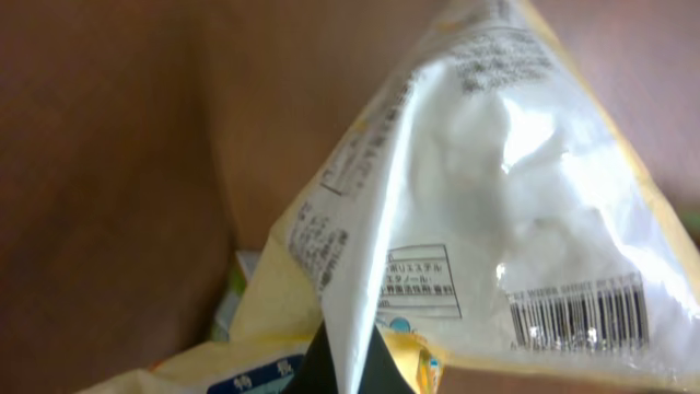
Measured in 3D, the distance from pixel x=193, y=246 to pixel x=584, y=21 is 0.299 meters.
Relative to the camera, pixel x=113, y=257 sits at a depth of 0.191 meters.
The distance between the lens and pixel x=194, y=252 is 0.201 meters.
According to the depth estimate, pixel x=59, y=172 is 0.177 meters from the camera.
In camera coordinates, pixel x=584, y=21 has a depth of 0.247 meters.
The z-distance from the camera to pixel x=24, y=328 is 0.185 meters.
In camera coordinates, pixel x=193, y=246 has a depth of 0.201 meters.
